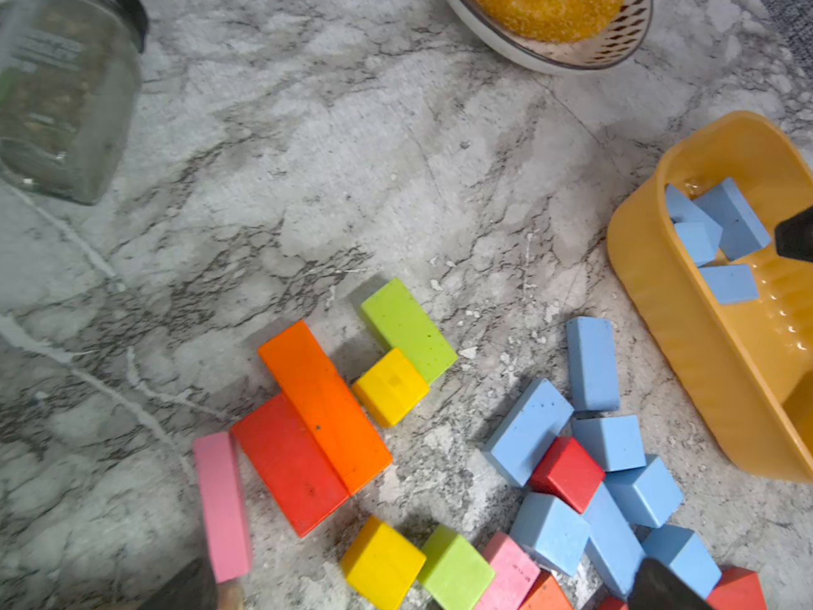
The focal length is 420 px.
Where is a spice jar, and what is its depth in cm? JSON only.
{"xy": [49, 117], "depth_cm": 18.5}
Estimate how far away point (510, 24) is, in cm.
30.2
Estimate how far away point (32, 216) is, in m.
0.210
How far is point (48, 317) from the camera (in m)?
0.203
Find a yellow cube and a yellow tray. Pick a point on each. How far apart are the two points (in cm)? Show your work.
Yellow cube: at (384, 561), depth ≈ 19.9 cm
Yellow tray: at (798, 368), depth ≈ 35.2 cm
Difference across the image ≈ 34.3 cm
Depth difference = 35.2 - 19.9 = 15.3 cm
Distance = sqrt(difference across the image^2 + depth difference^2) = sqrt(34.3^2 + 15.3^2) = 37.6 cm
